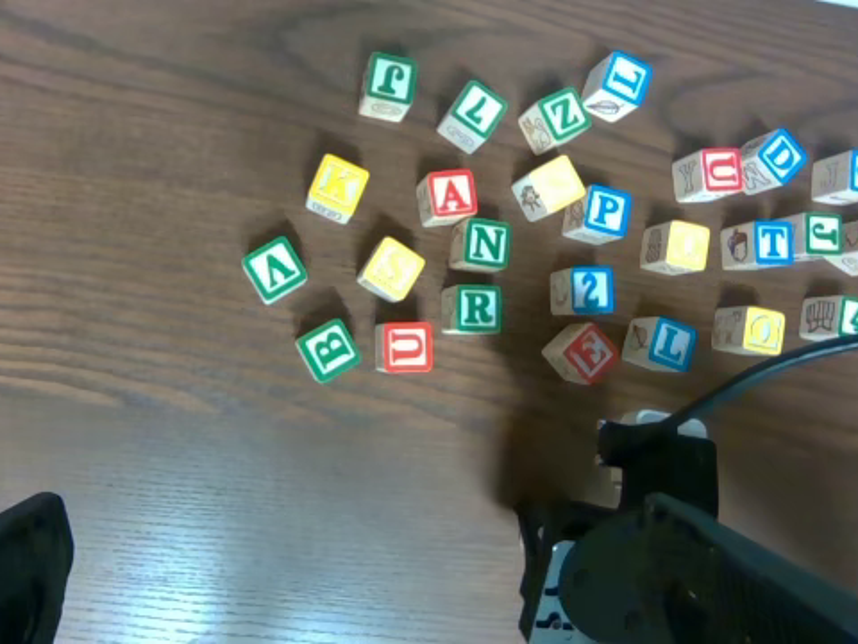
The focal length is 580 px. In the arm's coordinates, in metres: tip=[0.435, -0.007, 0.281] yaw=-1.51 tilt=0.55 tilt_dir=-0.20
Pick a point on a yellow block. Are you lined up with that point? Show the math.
Yellow block: pixel (751, 330)
Where the gripper would land: (274, 406)
Offset right in the picture ≈ 0.322 m
Offset up in the picture ≈ 0.054 m
Picture right, in the arm's axes = (cos(yaw), sin(yaw)) = (cos(-1.51), sin(-1.51)) = (0.061, -0.998)
Picture up, in the arm's axes = (-sin(yaw), cos(yaw)) = (0.998, 0.061)
Move = offset right × picture right + offset up × picture up = 0.322 × (0.061, -0.998) + 0.054 × (0.998, 0.061) = (0.074, -0.318) m
Target = tip + move = (0.435, -0.007) + (0.074, -0.318) = (0.509, -0.325) m
Distance to move = √(0.074² + (-0.318)²) = 0.326 m
Lined up (within 0.02 m)? 0.326 ≥ 0.02, so no
